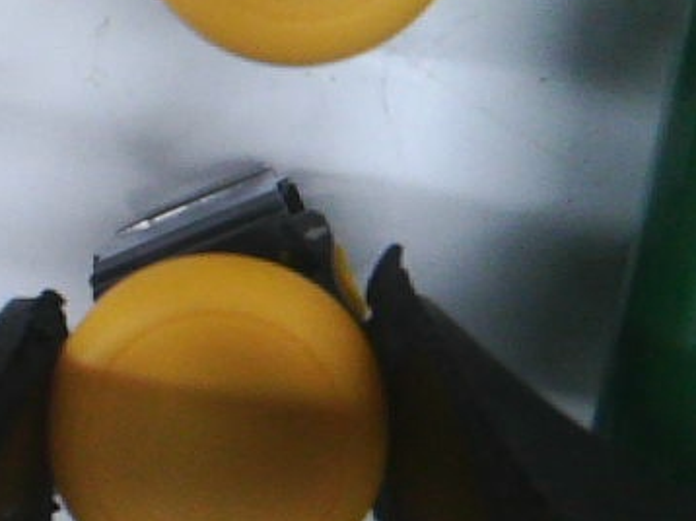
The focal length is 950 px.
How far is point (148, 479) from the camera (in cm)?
10.8
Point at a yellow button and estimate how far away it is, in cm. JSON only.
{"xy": [220, 428], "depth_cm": 10.8}
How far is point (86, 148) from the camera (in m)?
0.18
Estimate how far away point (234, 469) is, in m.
0.11
